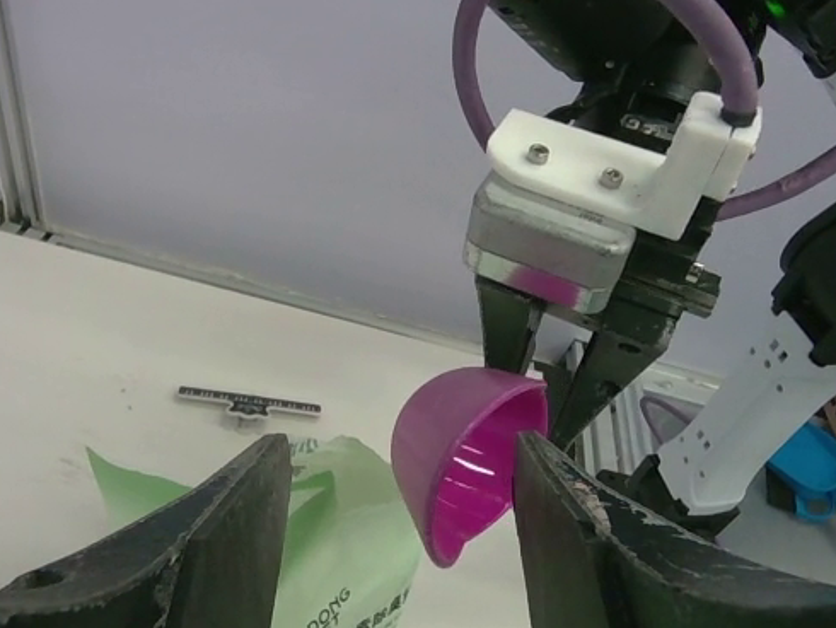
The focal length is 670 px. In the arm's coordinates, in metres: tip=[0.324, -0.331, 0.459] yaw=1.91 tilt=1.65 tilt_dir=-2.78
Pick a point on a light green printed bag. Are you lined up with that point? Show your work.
Light green printed bag: pixel (354, 546)
Spot straight below the gripper: below the picture
Offset right in the picture ≈ 0.014 m
Offset up in the picture ≈ 0.079 m
Picture right, in the arm's axes = (cos(yaw), sin(yaw)) = (cos(1.91), sin(1.91)) = (-0.333, 0.943)
Picture up, in the arm's axes = (-sin(yaw), cos(yaw)) = (-0.943, -0.333)
Move = offset right × picture right + offset up × picture up = 0.014 × (-0.333, 0.943) + 0.079 × (-0.943, -0.333) = (-0.079, -0.013) m
Target = tip + move = (0.324, -0.331) + (-0.079, -0.013) = (0.245, -0.344) m
Length of the move = √((-0.079)² + (-0.013)²) = 0.080 m
Lined up (within 0.02 m)? 0.080 ≥ 0.02, so no
